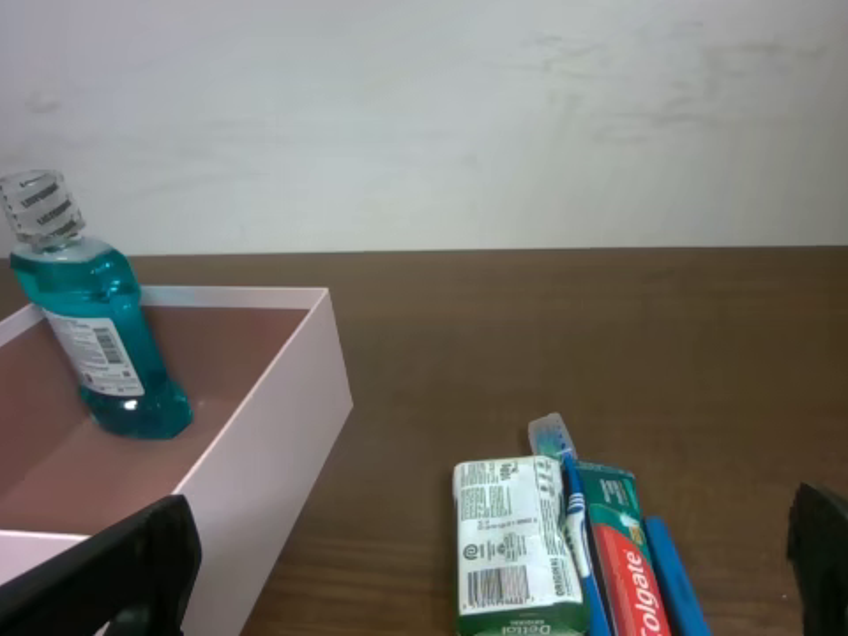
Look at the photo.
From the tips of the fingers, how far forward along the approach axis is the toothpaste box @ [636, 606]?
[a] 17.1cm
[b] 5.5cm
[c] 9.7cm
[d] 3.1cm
[c]
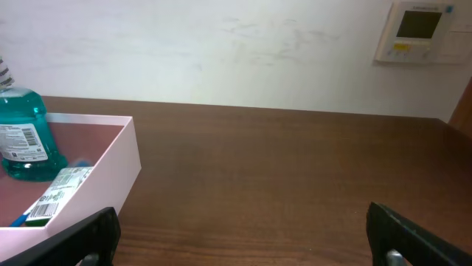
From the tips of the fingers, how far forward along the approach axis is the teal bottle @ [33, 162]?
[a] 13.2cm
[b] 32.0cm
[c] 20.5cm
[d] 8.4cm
[c]
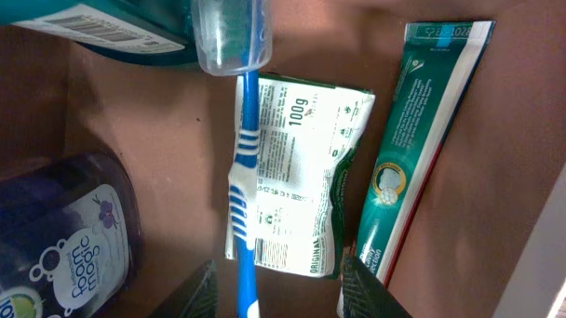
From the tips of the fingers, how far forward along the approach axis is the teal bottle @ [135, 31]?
1.9cm.
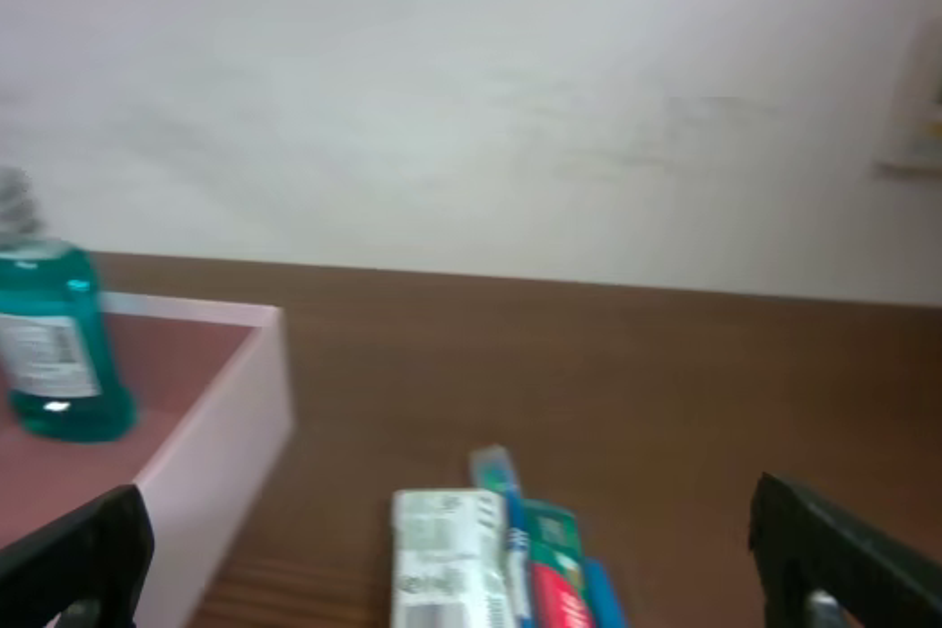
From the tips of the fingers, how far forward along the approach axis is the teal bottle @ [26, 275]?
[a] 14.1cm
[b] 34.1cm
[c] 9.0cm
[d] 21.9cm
[d]
